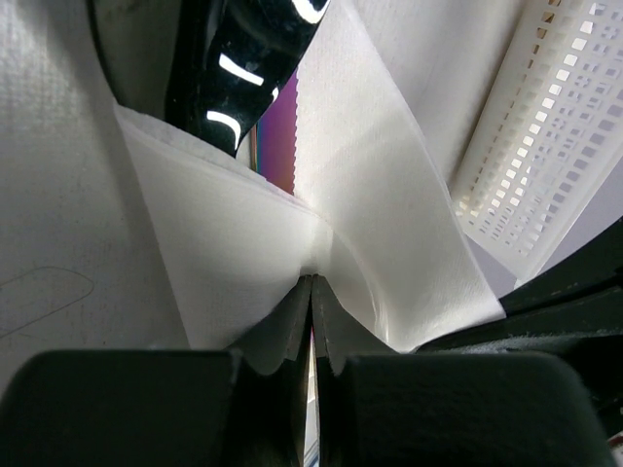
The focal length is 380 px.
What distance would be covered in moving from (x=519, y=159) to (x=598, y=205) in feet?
1.315

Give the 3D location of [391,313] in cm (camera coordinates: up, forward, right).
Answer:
(-3.5, 16.8, 3.9)

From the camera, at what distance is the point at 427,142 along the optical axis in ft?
0.771

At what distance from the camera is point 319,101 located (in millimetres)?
105

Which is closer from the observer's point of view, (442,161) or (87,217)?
(87,217)

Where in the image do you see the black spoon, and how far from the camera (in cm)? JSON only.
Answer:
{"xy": [254, 45], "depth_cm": 7.3}

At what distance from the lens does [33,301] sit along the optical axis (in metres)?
0.067

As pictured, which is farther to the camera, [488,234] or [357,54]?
[488,234]

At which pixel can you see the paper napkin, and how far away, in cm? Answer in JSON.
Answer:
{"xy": [234, 253], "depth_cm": 10.2}

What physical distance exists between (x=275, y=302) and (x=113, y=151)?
3.01 inches

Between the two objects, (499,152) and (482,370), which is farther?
(499,152)

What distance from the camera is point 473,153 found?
1.164 ft

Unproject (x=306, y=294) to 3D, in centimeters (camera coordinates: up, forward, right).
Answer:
(-1.9, 12.3, 0.1)

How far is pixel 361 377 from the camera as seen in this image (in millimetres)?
33

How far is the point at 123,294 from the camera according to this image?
81 mm

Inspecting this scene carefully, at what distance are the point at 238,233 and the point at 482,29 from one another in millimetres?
215

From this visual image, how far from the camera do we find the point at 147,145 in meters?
0.069

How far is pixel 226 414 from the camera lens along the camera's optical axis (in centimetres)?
3.3

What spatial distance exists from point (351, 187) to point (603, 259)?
0.121 metres
